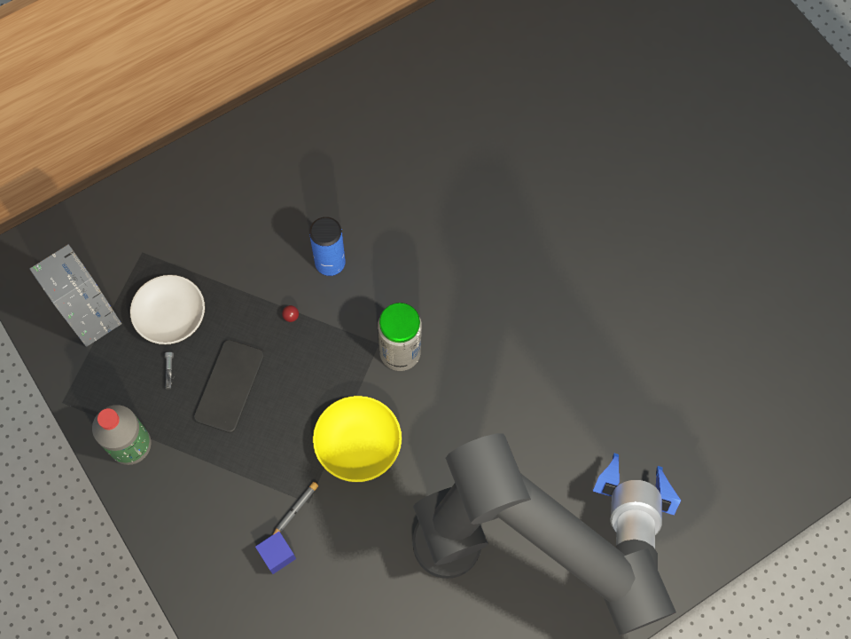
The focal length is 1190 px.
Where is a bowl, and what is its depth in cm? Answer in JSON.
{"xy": [167, 309], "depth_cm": 203.5}
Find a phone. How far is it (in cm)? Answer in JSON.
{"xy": [229, 386], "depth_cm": 198.4}
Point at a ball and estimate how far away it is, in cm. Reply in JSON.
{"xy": [290, 313], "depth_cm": 201.0}
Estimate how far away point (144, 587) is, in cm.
271.2
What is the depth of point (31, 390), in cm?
287.3
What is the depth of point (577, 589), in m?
1.883
